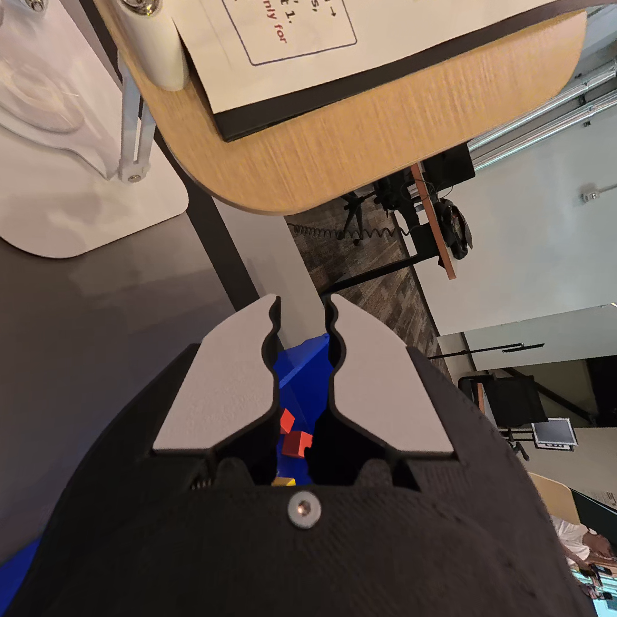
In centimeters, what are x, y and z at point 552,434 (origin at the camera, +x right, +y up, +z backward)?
(239.9, -125.7, -273.5)

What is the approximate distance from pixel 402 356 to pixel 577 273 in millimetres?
4821

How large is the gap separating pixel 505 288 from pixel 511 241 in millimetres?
654

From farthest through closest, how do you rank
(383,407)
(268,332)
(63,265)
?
(63,265) → (268,332) → (383,407)

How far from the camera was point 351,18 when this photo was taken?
4.96 inches

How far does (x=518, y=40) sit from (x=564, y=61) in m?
0.033

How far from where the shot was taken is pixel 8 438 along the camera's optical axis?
156mm

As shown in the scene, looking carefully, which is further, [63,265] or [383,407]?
[63,265]

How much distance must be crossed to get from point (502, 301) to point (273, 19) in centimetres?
477.4

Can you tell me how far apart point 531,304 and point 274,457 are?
4.728m

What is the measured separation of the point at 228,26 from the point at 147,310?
8.00 inches

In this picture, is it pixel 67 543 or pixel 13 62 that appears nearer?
pixel 67 543

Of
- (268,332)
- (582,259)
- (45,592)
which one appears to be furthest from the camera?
(582,259)

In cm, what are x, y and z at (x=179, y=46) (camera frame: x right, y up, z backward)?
(-4.8, 9.6, -10.4)

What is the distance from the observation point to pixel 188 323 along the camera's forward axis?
10.57 inches

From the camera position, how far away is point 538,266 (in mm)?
3677

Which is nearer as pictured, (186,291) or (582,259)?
(186,291)

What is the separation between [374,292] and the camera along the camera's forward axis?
287.9cm

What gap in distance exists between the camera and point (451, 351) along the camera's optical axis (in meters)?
4.923

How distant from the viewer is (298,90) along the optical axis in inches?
4.80

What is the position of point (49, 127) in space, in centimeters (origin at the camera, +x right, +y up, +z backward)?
(-19.3, 13.4, -20.8)

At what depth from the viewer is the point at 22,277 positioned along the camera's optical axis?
0.181 meters

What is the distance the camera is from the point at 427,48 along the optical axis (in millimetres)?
136
